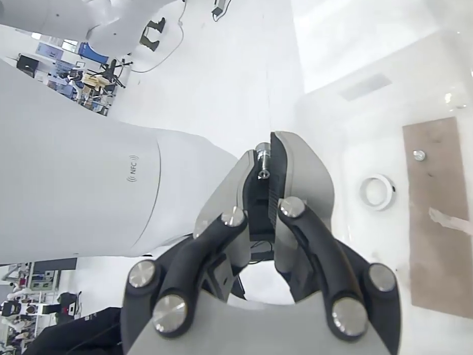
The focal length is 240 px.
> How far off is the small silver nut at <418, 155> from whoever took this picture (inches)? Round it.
12 inches.
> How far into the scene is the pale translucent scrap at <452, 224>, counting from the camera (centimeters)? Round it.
26 centimeters.
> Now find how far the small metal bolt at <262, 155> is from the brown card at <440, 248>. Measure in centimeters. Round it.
26 centimeters.
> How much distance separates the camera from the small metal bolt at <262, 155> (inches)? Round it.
5 inches.
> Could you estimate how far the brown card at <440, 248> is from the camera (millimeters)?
264 millimeters.
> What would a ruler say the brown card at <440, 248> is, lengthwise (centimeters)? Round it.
22 centimeters.
